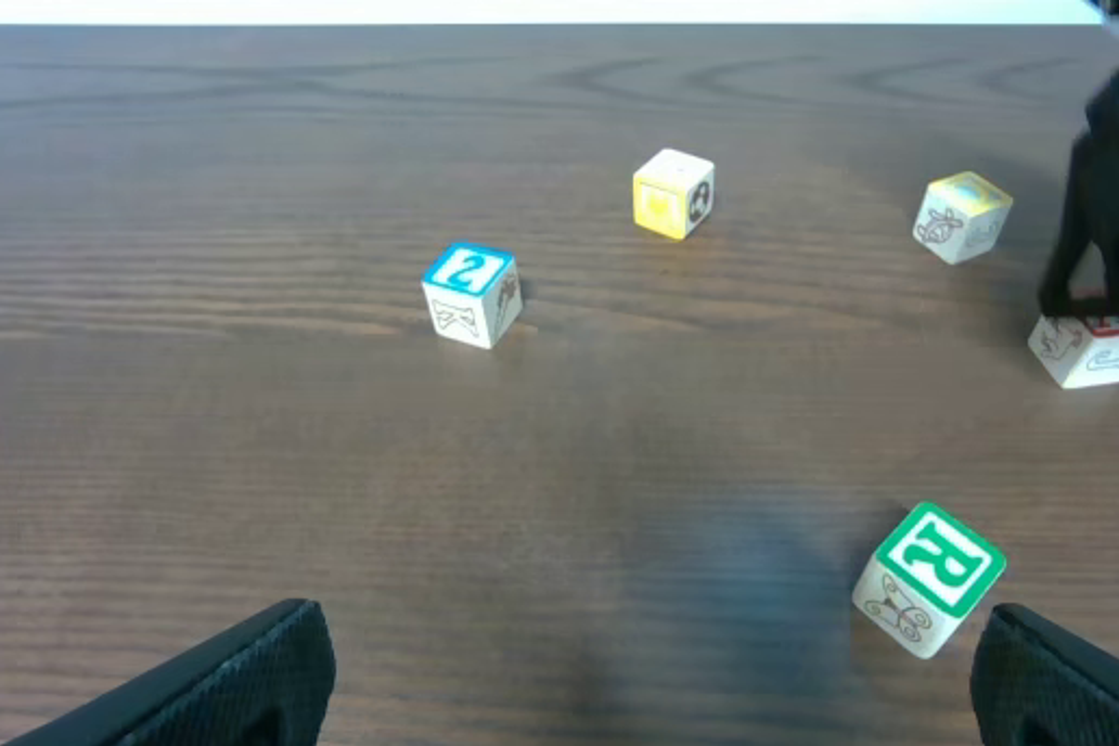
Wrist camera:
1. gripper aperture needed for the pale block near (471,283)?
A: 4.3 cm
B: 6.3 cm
A
